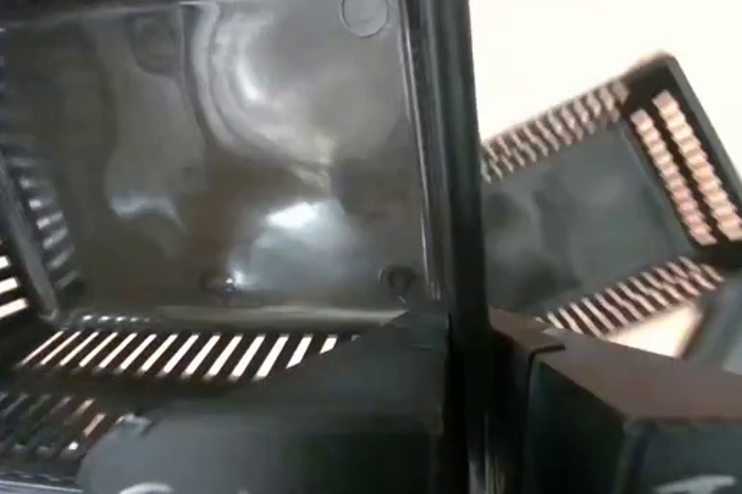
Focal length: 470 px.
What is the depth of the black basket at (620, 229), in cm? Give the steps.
Actual size ~ 13.2 cm
Edges: (552, 108), (650, 315)
Apparent size = sqrt((650 - 552)**2 + (315 - 108)**2) = 229 px
Depth = focal length * actual size / apparent size = 470 * 13.2 / 229 = 27.1 cm
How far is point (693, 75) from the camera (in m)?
0.27
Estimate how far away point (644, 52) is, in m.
0.27
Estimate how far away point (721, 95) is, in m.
0.27
